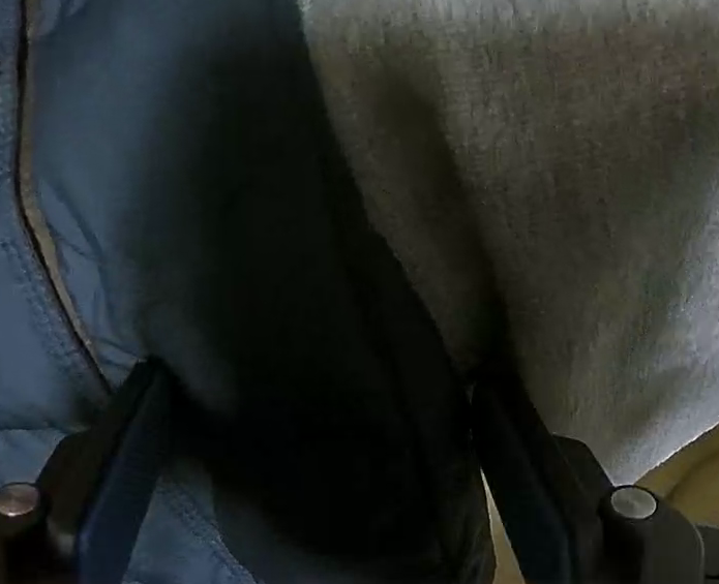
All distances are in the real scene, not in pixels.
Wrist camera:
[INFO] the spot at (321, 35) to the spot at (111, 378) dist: 80 millimetres
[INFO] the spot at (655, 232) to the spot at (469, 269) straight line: 31 millimetres
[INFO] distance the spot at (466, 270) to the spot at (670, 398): 49 millimetres
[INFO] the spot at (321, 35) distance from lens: 96 millimetres
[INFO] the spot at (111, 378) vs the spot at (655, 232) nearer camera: The spot at (655, 232)
